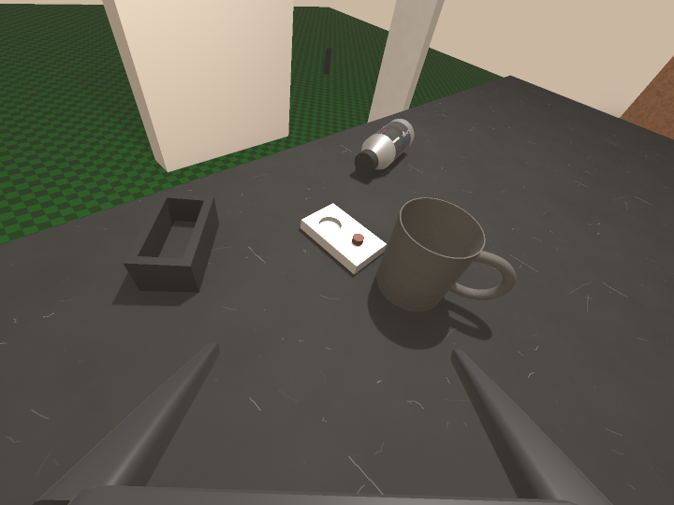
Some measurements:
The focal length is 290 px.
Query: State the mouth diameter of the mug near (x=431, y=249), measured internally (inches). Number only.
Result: 2.8
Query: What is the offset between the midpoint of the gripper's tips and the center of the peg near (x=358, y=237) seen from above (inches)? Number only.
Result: 6.6
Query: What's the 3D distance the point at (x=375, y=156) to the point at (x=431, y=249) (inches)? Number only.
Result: 6.2
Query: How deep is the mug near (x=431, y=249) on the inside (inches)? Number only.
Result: 3.0
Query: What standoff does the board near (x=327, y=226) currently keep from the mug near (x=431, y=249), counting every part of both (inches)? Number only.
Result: 0.3
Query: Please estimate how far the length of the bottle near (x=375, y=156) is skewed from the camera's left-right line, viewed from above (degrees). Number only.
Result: 58
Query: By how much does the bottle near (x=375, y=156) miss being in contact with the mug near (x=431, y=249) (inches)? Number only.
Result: 5.2
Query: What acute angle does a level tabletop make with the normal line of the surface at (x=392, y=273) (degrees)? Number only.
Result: 1
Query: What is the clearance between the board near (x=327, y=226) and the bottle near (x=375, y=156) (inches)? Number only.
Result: 3.4
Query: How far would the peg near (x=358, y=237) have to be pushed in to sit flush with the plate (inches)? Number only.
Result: 0.3
